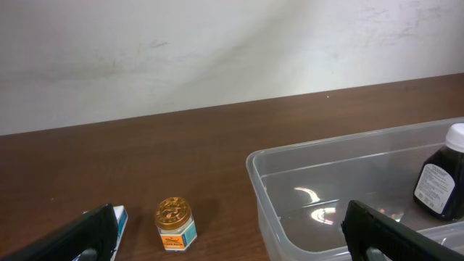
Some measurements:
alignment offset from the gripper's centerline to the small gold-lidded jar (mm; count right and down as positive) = (-60, +121)
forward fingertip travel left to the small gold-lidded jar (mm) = 108
